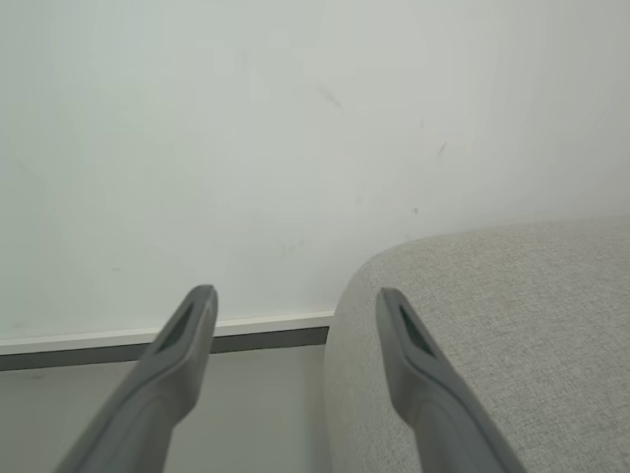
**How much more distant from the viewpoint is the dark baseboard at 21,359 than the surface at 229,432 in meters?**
0.111 metres

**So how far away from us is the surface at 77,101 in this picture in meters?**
0.523 metres

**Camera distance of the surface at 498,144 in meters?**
0.596 metres

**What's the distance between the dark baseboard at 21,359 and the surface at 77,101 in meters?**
0.497 metres

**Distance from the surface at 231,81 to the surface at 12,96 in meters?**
0.282 metres

